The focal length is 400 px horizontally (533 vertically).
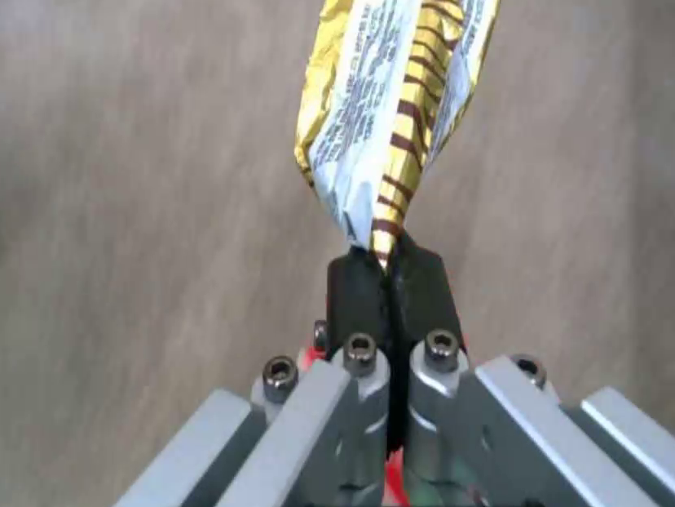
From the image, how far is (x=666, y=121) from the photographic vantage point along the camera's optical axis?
0.444 meters

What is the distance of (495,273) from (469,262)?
23 millimetres

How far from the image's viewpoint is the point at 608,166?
410mm

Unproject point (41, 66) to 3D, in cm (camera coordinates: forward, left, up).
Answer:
(44.4, 33.2, 15.7)

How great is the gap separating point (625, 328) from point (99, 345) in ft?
1.399

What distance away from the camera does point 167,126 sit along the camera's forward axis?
0.415 metres

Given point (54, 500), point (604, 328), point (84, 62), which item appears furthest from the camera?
point (84, 62)

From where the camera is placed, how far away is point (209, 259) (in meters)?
0.347

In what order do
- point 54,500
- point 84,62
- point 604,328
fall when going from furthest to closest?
point 84,62 → point 604,328 → point 54,500

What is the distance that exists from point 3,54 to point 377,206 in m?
0.536

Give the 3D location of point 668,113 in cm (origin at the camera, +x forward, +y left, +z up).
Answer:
(44.9, -37.6, 11.9)

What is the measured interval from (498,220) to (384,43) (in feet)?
0.935

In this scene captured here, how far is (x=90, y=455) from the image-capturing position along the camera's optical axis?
0.904 ft

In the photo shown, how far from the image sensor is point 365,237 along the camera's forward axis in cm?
12.0

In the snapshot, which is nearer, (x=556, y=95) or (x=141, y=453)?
(x=141, y=453)

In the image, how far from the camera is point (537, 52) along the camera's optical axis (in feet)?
1.608

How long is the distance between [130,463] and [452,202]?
12.30 inches

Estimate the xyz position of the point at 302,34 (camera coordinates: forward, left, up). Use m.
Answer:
(0.492, 0.044, 0.203)

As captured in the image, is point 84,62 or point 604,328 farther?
point 84,62

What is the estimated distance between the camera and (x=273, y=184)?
1.266 ft

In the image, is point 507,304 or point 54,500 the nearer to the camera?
point 54,500

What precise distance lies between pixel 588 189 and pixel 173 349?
0.402m

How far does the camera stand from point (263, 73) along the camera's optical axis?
17.99 inches
